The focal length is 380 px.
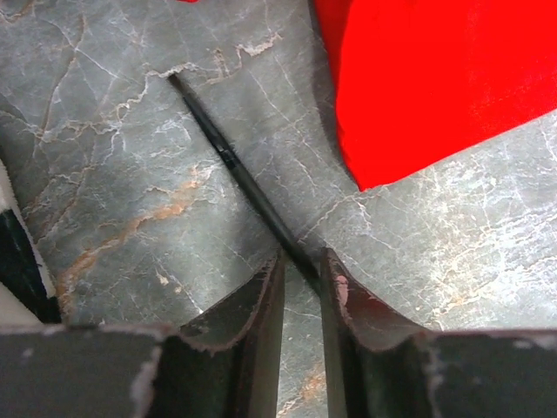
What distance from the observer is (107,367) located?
33 mm

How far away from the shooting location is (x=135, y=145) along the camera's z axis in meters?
0.145

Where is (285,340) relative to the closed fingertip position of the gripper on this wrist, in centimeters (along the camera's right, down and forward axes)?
(-0.6, 3.8, 1.3)

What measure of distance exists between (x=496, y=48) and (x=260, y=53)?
81 mm

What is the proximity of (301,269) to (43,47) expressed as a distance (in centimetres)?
12.4

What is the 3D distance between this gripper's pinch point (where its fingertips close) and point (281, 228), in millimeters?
14

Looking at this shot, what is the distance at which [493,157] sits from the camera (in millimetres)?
137

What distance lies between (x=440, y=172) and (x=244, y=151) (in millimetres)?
75

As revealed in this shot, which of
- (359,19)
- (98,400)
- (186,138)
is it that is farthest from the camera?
(186,138)

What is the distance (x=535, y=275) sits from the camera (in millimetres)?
148

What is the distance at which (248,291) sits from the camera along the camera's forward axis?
10.0 cm

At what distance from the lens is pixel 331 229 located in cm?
14.8

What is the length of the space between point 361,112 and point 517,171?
0.067 m

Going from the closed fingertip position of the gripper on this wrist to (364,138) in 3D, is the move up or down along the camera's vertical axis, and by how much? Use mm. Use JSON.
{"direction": "up", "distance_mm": 44}

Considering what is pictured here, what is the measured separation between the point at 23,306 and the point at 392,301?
0.466ft

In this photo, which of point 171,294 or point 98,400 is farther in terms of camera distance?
point 171,294

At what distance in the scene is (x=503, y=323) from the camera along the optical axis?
0.154 metres

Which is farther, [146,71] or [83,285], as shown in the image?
[83,285]

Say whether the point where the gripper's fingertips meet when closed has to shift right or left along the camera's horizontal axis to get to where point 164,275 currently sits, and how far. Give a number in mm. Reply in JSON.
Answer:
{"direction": "left", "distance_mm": 56}

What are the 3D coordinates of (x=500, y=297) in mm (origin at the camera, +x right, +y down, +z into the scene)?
(94, 37, 151)

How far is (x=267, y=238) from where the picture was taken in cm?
15.1

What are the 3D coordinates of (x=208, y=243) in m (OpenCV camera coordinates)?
(-0.028, 0.014, 0.153)

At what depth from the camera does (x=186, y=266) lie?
0.511 feet

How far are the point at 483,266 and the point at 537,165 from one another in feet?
0.148

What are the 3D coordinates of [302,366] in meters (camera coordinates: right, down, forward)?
(0.011, 0.069, 0.164)

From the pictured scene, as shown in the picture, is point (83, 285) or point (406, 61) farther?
point (83, 285)

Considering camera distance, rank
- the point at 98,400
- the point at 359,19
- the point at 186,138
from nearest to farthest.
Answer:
1. the point at 98,400
2. the point at 359,19
3. the point at 186,138
